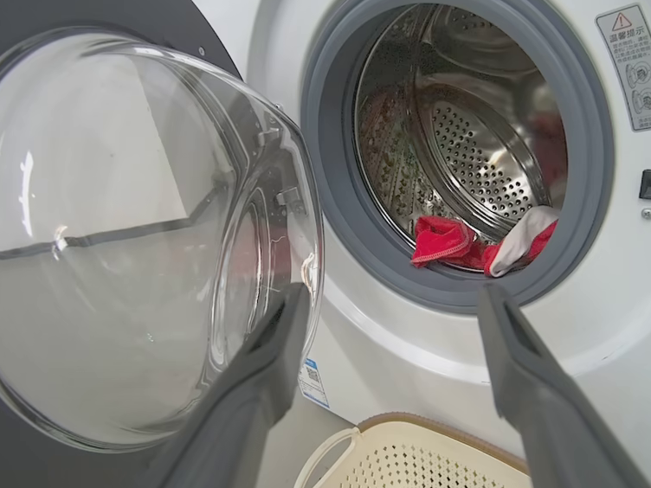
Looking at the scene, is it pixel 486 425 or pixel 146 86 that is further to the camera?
pixel 486 425

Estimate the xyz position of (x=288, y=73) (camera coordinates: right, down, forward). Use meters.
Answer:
(-0.041, -0.194, 0.500)

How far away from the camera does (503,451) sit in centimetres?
47.4

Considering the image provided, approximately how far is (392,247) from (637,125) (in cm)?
32.4

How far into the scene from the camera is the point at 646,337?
307mm

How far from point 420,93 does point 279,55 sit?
0.395 m

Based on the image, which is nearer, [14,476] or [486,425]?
[14,476]

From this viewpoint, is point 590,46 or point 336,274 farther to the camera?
point 336,274

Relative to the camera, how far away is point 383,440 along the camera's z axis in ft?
1.866

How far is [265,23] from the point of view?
0.482 meters

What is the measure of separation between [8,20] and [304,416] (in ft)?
2.359

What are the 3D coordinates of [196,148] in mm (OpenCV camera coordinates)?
(-98, -73, 344)

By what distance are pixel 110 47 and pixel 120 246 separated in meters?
0.130

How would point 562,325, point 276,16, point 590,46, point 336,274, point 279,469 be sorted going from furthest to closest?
point 279,469, point 336,274, point 276,16, point 562,325, point 590,46

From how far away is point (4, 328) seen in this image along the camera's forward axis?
23.0 cm

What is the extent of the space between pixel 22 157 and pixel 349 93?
1.221ft

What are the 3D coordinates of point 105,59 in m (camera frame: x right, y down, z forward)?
(-0.139, -0.117, 0.291)

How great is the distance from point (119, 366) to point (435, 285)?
332 mm

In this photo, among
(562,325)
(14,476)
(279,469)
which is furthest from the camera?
(279,469)

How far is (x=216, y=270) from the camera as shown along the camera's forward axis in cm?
35.1

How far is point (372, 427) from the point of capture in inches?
22.02

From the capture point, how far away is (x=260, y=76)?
0.526m

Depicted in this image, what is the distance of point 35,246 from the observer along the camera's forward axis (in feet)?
0.803
